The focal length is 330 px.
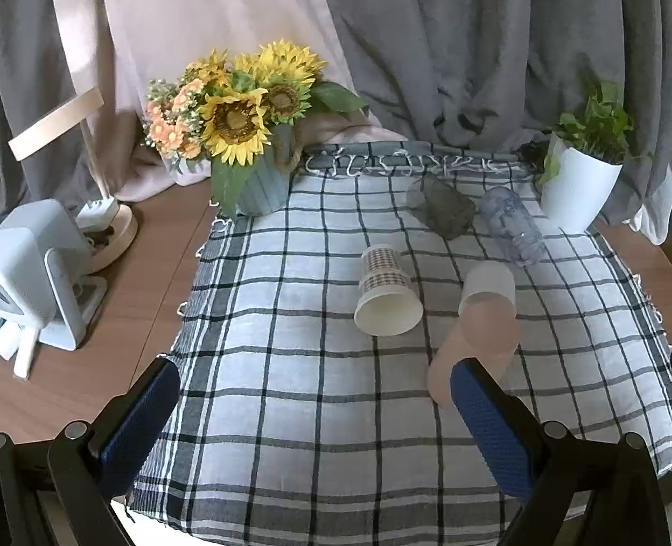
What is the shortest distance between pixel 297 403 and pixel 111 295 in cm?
35.5

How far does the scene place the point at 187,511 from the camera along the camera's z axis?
0.241 meters

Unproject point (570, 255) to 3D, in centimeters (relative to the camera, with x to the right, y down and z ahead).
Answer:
(39.1, -2.7, 44.9)

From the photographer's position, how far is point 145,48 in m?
0.393

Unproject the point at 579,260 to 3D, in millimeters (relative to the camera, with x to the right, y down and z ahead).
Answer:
(404, -18, 441)

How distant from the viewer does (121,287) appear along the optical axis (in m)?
0.456

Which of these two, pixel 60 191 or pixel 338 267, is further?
pixel 60 191

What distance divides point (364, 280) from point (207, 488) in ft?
0.929

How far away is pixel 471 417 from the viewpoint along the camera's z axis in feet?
0.298

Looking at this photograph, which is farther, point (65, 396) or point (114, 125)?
point (114, 125)

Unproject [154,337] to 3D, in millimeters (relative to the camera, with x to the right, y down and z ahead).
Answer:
(-243, 88, 392)

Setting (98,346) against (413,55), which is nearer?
(98,346)

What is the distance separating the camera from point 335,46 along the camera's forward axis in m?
0.510

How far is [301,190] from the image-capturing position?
59.6cm

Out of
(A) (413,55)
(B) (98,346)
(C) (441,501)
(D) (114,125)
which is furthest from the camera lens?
(D) (114,125)

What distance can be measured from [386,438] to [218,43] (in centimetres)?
62.1

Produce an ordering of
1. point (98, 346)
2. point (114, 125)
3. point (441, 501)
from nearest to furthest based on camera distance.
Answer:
1. point (441, 501)
2. point (98, 346)
3. point (114, 125)

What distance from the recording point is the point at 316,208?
55.5 cm

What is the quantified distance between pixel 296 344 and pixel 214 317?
4.60 inches

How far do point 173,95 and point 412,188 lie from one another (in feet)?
1.388

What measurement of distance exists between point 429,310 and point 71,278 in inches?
19.42

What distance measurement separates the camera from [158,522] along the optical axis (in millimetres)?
227

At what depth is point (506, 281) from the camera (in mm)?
347
